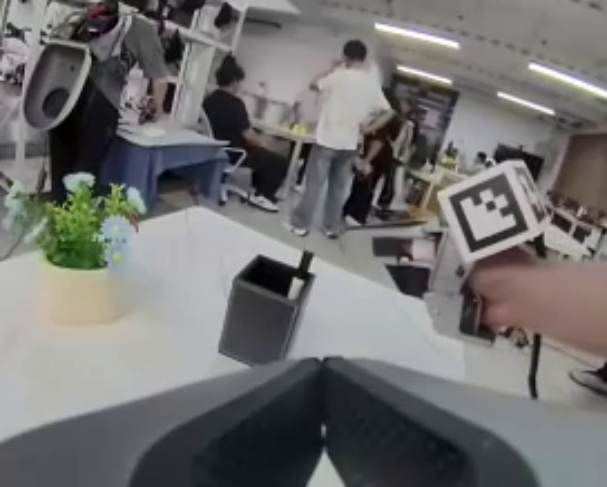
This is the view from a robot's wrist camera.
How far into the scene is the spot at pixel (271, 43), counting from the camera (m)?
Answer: Approx. 4.574 m
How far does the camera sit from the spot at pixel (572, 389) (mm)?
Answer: Approx. 1759 mm
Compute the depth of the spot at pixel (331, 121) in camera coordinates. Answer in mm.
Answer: Approx. 2645 mm
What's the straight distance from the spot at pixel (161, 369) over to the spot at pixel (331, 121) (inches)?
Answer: Approx. 101.3 in
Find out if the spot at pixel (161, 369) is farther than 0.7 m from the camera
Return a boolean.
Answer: False
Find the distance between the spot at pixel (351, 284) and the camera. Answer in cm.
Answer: Approx. 72.8 cm
